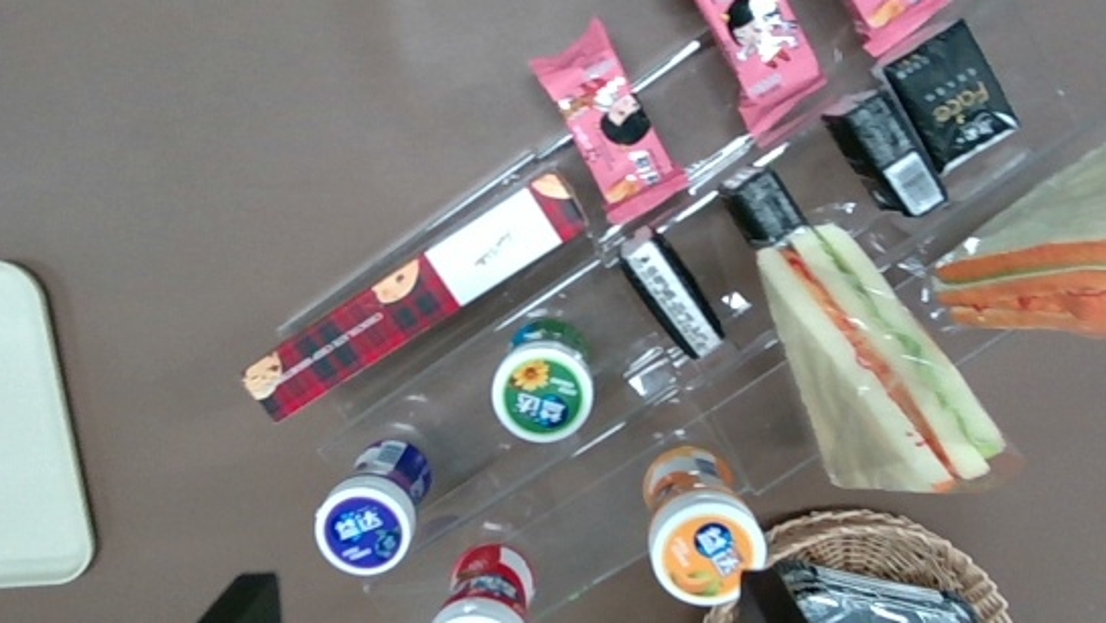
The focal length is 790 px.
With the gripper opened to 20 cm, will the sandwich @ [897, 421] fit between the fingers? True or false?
True
